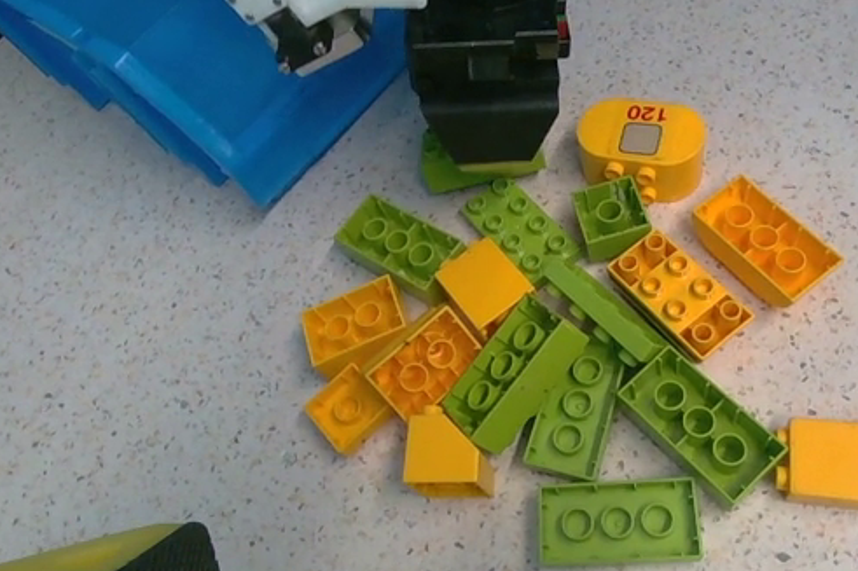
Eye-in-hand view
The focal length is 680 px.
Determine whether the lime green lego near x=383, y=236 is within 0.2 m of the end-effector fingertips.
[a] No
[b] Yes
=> a
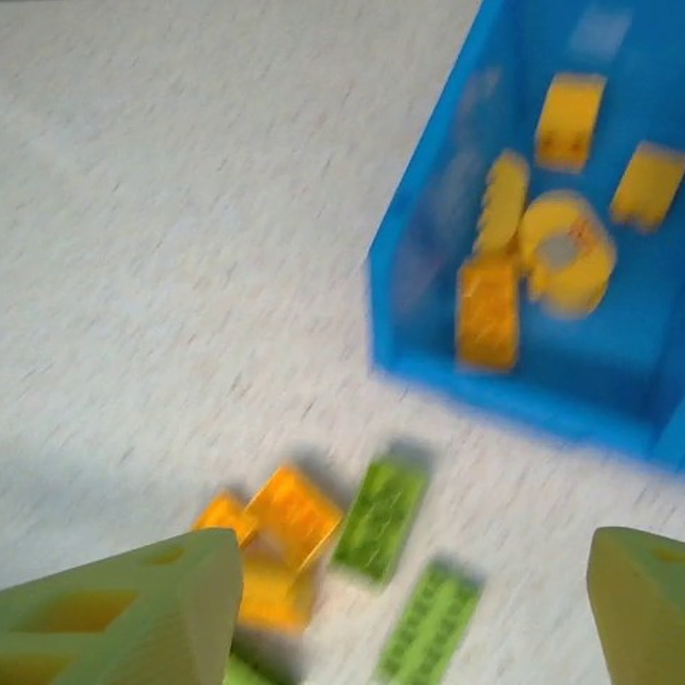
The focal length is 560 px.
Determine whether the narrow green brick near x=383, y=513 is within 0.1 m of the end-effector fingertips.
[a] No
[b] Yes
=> a
